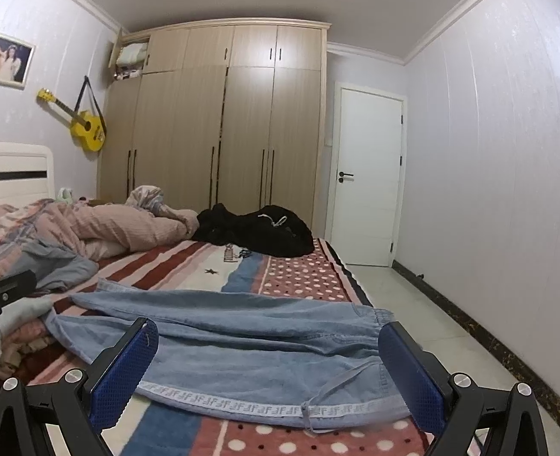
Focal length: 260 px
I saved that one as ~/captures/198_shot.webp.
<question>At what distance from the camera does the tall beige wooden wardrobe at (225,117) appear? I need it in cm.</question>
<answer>It's roughly 212 centimetres from the lens.</answer>
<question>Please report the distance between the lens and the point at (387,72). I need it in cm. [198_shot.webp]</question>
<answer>It's roughly 261 centimetres from the lens.</answer>
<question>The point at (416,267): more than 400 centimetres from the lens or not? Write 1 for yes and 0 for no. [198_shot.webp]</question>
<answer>0</answer>
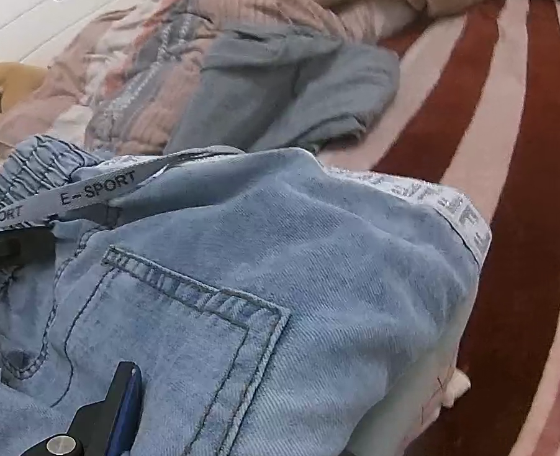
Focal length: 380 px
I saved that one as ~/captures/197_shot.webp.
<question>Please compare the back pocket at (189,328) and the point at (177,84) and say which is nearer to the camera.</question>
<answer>The back pocket at (189,328) is closer to the camera.</answer>
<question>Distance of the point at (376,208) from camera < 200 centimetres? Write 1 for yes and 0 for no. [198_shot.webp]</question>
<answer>0</answer>
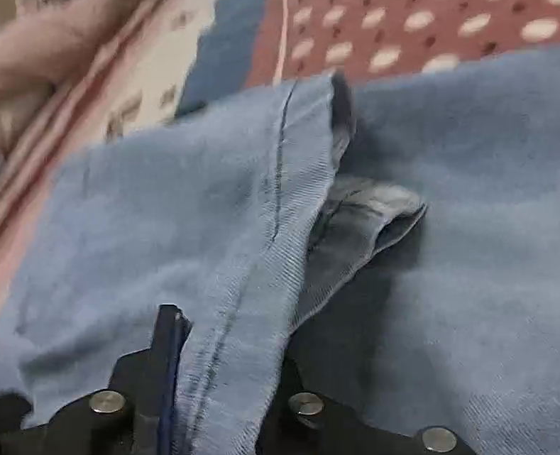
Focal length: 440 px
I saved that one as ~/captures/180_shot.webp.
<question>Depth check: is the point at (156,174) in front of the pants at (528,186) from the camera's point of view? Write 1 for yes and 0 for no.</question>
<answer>0</answer>
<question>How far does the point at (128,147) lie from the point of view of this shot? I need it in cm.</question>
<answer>18 centimetres from the camera.</answer>
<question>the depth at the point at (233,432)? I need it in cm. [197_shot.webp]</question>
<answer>Its depth is about 8 centimetres.</answer>
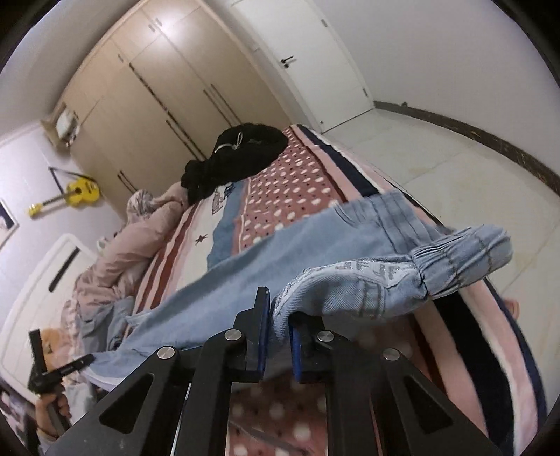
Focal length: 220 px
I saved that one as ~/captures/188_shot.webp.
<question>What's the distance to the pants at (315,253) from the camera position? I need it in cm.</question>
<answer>It's roughly 31 centimetres from the lens.</answer>
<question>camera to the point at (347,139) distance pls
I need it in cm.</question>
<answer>The camera is 191 centimetres from the point at (347,139).</answer>
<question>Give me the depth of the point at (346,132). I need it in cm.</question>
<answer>204 centimetres, roughly.</answer>
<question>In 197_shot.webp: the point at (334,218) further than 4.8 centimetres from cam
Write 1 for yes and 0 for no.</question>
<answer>1</answer>
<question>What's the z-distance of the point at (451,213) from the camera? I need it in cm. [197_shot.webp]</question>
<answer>About 12 centimetres from the camera.</answer>
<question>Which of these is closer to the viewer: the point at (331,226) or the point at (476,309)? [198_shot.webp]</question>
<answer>It's the point at (476,309).</answer>
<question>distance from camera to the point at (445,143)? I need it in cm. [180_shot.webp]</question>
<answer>I'd estimate 15 centimetres.</answer>
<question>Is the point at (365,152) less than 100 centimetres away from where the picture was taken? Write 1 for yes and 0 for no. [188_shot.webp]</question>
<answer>0</answer>
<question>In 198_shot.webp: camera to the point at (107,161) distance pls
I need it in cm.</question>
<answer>Its depth is about 214 centimetres.</answer>
